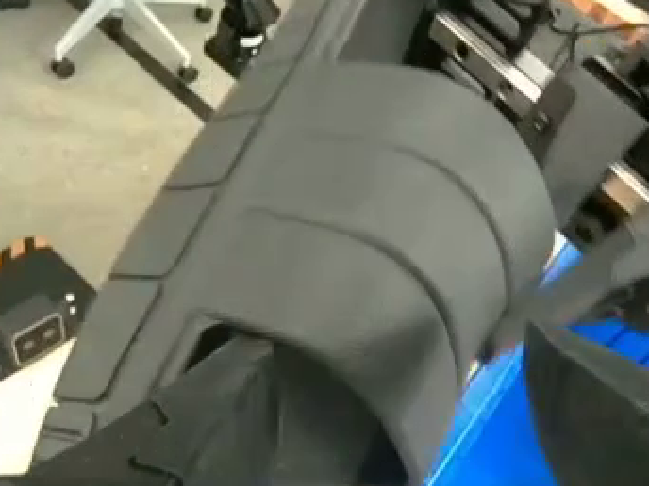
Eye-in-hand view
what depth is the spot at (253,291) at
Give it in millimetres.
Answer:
113 mm
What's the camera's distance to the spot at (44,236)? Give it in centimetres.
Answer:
158.3 cm
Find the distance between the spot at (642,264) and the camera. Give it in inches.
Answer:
5.8 in
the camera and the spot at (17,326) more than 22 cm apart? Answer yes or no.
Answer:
yes
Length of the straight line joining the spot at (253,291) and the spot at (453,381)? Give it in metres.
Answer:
0.047 m
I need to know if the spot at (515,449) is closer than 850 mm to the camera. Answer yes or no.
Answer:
yes
